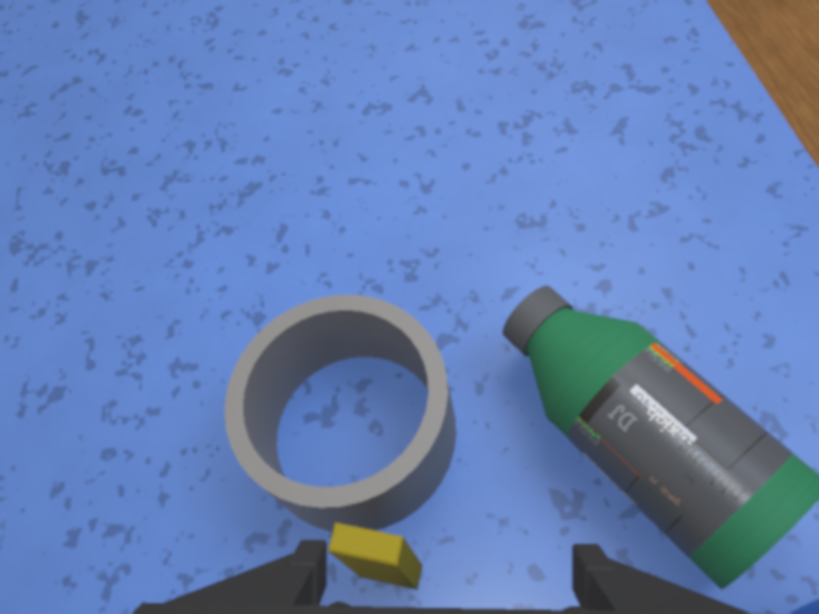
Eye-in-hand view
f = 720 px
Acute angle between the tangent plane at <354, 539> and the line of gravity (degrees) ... 90°
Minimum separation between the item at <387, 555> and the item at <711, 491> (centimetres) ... 8 cm
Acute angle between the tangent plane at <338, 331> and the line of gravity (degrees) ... 0°
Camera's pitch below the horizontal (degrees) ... 60°
